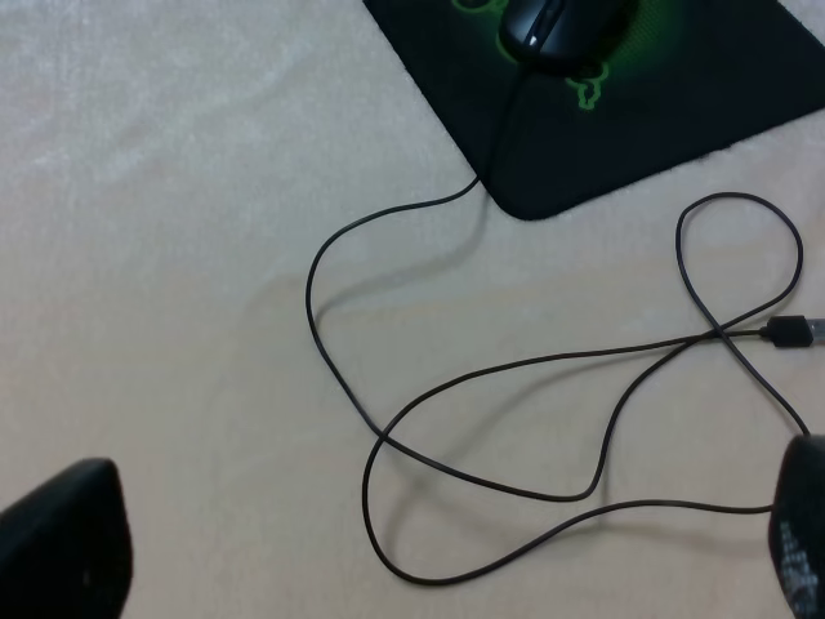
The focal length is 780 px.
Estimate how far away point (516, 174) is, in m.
0.434
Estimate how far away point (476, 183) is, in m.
0.432
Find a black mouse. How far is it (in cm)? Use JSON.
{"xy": [551, 32], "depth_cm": 46.4}
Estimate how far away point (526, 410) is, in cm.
36.3
